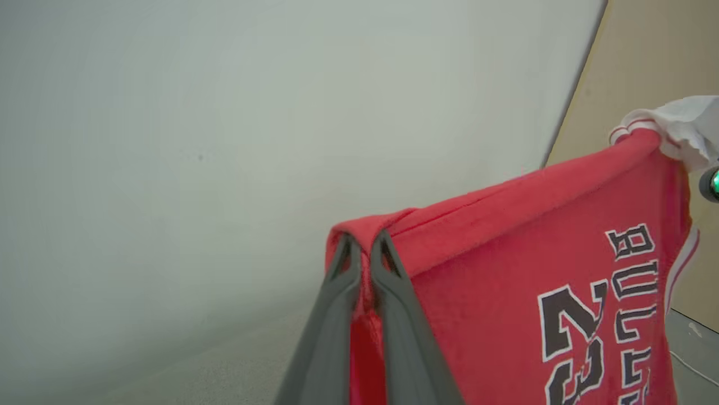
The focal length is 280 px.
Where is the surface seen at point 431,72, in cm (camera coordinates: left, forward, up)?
(-17.5, 67.0, 29.3)

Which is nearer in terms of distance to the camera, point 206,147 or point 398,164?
point 206,147

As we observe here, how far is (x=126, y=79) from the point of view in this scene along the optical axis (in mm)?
393

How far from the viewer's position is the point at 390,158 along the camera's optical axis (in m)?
0.72

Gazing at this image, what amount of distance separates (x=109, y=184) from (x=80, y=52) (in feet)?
0.65

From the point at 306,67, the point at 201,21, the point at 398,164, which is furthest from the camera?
the point at 398,164

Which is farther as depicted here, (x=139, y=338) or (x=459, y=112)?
(x=459, y=112)

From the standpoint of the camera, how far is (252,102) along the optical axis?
0.50m

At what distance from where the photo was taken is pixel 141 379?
0.37m

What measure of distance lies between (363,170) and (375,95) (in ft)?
0.58

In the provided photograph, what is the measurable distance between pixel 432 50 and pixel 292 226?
0.53 meters

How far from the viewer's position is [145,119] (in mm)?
426

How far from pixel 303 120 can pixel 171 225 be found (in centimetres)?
32.2

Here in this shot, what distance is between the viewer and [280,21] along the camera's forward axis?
0.46 metres

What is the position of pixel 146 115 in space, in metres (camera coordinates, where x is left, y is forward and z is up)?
(0.333, 0.424, 0.122)

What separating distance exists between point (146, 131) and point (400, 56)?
1.662 feet

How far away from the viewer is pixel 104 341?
1.779ft

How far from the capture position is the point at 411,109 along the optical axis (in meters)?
0.69

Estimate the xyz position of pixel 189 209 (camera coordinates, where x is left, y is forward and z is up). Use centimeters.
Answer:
(32.1, 52.0, -3.0)

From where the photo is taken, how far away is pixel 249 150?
0.53 m

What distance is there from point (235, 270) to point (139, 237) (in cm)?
20.5

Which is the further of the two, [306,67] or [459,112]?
[459,112]

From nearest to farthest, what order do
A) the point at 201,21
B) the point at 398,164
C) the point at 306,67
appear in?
the point at 201,21
the point at 306,67
the point at 398,164
